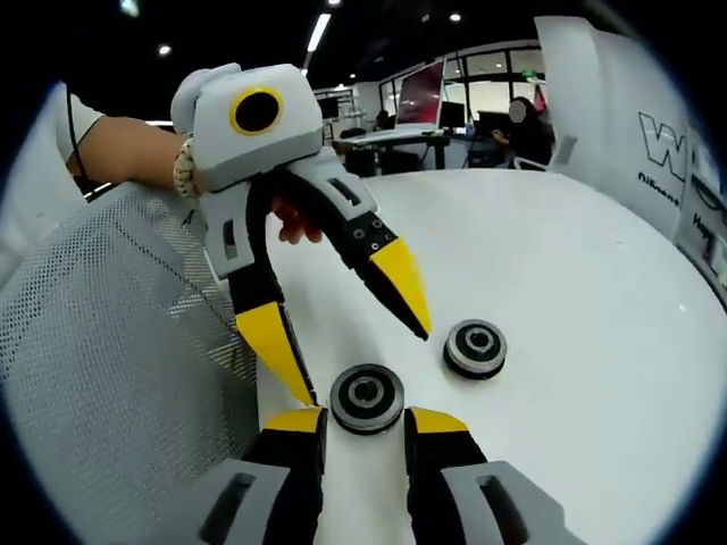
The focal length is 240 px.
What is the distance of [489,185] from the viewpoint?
0.460m

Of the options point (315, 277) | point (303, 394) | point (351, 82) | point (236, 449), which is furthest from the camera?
point (351, 82)

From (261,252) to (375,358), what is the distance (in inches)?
4.03

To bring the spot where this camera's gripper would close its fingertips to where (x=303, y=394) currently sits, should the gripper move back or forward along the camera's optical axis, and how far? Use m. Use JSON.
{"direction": "back", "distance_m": 0.036}

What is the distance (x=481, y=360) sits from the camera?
0.129m

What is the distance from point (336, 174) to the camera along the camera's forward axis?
0.126 metres

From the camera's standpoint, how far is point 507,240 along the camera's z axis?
0.267m

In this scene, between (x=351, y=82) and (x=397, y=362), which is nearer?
(x=397, y=362)

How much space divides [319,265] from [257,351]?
0.580 feet

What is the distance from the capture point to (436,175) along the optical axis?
1.753 ft

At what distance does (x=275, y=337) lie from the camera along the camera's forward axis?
3.63 inches

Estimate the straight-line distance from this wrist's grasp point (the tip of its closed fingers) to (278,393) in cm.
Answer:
6.8

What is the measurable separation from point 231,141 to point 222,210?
0.124 ft

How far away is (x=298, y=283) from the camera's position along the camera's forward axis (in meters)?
0.238

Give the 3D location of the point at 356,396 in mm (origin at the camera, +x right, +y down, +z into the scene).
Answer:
(-6, 60, 123)

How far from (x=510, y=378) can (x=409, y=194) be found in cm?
37.1

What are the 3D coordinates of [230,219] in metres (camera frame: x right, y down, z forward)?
(-0.071, -0.036, 0.107)

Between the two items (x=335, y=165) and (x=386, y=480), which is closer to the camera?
(x=386, y=480)

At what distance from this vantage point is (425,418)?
0.088 meters

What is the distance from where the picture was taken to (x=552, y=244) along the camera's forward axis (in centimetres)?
25.3

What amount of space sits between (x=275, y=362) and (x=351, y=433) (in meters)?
0.068

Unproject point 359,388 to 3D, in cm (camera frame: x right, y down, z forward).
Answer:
(-0.4, 5.6, 12.6)

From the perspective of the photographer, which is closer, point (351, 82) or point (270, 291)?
point (270, 291)

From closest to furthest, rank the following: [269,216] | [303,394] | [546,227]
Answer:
[303,394], [546,227], [269,216]

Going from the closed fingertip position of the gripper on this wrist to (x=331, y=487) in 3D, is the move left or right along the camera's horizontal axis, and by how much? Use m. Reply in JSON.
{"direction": "left", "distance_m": 0.023}

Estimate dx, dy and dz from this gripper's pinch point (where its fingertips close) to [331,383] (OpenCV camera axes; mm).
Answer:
(-27, 2, 24)

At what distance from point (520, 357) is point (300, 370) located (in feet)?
0.491
